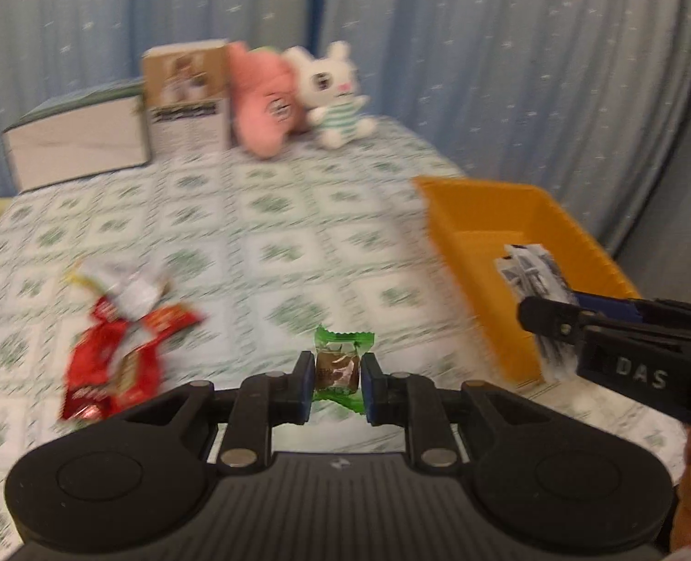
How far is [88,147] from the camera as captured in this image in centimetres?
41.1

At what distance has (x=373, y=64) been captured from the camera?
2.207 feet

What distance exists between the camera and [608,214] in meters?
0.964

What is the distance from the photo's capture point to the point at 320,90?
499 millimetres

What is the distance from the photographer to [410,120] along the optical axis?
84.2 centimetres

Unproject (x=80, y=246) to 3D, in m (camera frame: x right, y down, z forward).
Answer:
(-0.324, -0.041, 0.326)

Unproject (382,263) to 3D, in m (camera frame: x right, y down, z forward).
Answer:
(0.040, -0.019, 0.372)

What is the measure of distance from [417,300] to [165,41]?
0.835 m

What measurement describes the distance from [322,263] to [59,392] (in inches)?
11.48

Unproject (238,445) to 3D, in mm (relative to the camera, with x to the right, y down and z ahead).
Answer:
(-23, 35, 65)

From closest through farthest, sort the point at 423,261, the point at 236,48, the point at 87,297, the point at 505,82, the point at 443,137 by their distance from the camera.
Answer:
the point at 87,297
the point at 423,261
the point at 236,48
the point at 505,82
the point at 443,137

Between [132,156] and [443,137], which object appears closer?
[132,156]

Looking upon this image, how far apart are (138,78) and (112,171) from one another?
214 mm

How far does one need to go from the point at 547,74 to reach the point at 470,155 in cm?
36.1

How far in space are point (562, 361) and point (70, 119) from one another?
66.3 centimetres

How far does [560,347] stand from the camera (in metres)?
0.152

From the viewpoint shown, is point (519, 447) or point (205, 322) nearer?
point (519, 447)

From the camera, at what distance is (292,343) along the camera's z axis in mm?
285

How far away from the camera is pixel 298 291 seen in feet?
1.078

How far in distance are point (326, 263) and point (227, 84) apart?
1.191 feet

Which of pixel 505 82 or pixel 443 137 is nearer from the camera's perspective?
pixel 505 82

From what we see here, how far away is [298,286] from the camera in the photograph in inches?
13.09

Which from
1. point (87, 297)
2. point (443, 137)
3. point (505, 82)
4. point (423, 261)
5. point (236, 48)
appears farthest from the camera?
point (443, 137)
